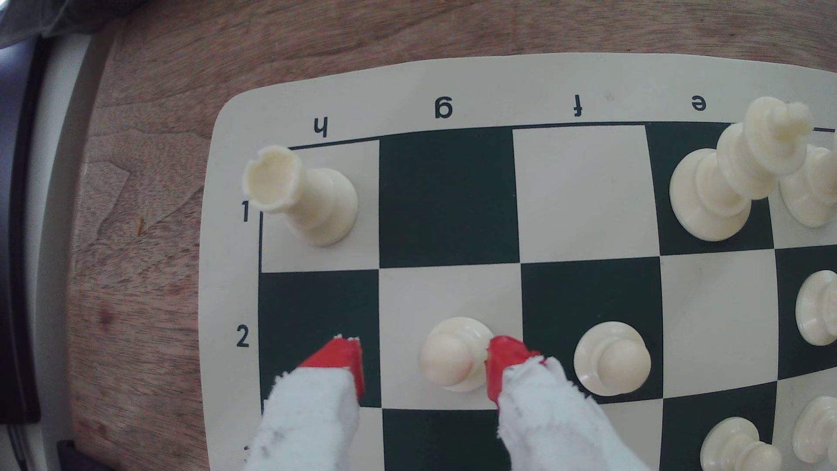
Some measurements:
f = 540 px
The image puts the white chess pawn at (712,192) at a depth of 11.5 centimeters.
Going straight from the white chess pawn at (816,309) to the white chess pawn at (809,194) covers 3.2 centimeters.
